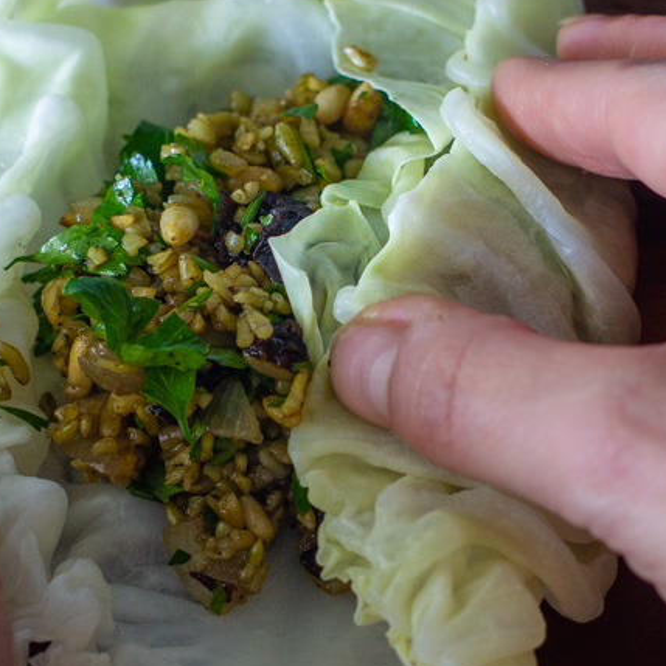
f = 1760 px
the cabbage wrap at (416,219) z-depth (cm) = 32
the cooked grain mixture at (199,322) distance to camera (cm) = 31
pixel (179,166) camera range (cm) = 33
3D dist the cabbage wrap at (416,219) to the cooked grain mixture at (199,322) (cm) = 4
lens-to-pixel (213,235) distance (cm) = 33
